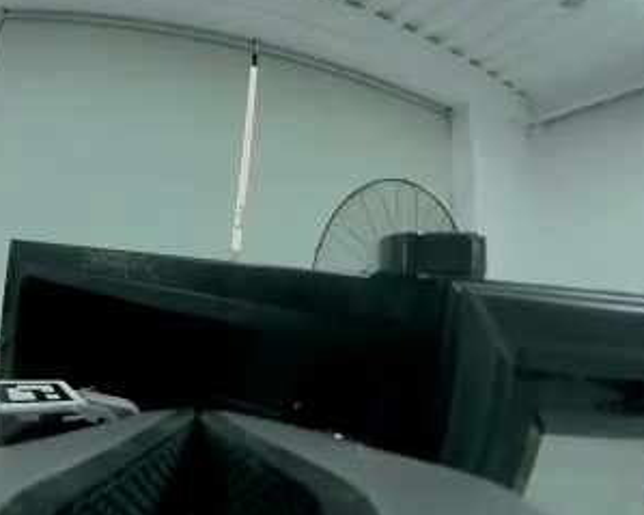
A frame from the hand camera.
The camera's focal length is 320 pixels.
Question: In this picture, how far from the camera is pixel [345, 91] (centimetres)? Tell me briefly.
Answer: 223 cm or so.

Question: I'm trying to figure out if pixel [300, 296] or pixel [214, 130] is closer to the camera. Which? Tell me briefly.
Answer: Should be pixel [300, 296].

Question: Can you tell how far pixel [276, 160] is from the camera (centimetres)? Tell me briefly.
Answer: It's about 196 cm away.

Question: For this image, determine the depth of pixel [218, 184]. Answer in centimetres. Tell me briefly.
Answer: That's 178 cm.

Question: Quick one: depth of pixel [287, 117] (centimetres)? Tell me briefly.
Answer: Around 201 cm.

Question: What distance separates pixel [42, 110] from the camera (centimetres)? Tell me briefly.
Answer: Estimated at 127 cm.

